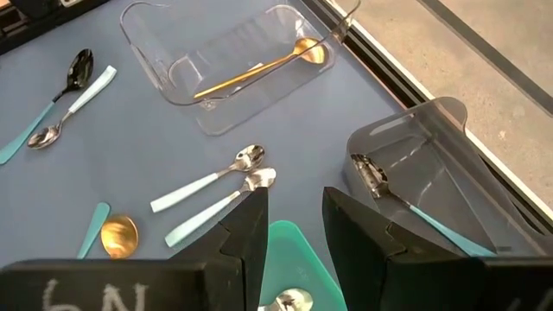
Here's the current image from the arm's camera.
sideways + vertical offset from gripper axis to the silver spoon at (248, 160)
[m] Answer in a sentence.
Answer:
The in-plane displacement from the gripper axis to the silver spoon at (248, 160) amounts to 0.045 m to the left and 0.080 m down.
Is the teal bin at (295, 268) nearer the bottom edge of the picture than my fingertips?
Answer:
Yes.
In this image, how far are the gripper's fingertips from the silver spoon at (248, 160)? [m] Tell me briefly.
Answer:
Approximately 0.257 m.
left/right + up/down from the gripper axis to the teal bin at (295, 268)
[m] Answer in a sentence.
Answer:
To center the teal bin at (295, 268) on the tool axis, the gripper moves 0.013 m to the right and 0.182 m down.
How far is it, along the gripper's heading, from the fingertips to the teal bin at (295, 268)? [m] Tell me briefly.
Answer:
0.160 m more.
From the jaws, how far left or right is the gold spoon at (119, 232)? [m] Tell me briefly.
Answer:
For the gold spoon at (119, 232): 0.192 m to the left.
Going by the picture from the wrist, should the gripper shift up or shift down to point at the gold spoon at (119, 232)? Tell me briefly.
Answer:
Down, in the camera frame.
